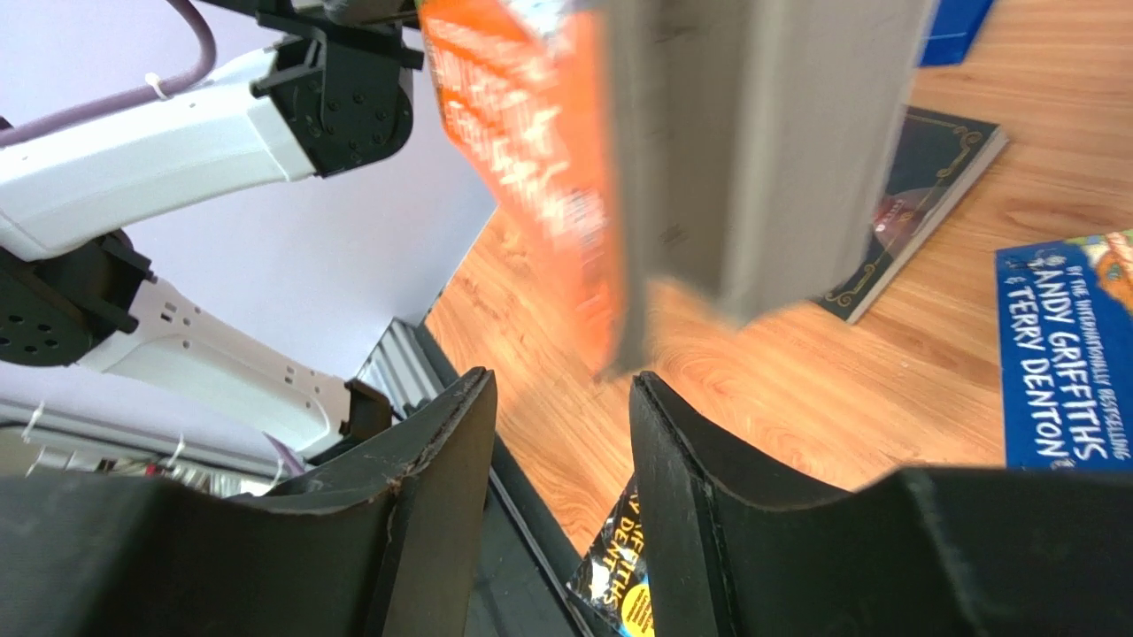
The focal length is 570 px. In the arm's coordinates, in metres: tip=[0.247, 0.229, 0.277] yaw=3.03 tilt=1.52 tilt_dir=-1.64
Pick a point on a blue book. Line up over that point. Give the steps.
Blue book: at (1065, 360)
Spot straight below the gripper: (887, 555)
Gap right in the image ≈ 0.109 m
Gap up in the image ≈ 0.066 m
Image right, in the arm's axes = (cos(yaw), sin(yaw)) = (cos(3.03), sin(3.03)) = (-0.994, 0.111)
Image up, in the arm's axes = (-sin(yaw), cos(yaw)) = (-0.111, -0.994)
Move = gap right · image right + gap up · image up = 0.109 · (-0.994, 0.111) + 0.066 · (-0.111, -0.994) = (-0.116, -0.054) m
Goal = tip + move = (0.247, 0.229) + (-0.116, -0.054) = (0.131, 0.175) m
Length of the move = √((-0.116)² + (-0.054)²) = 0.128 m
Lined up already (within 0.02 m)? 0.128 ≥ 0.02, so no
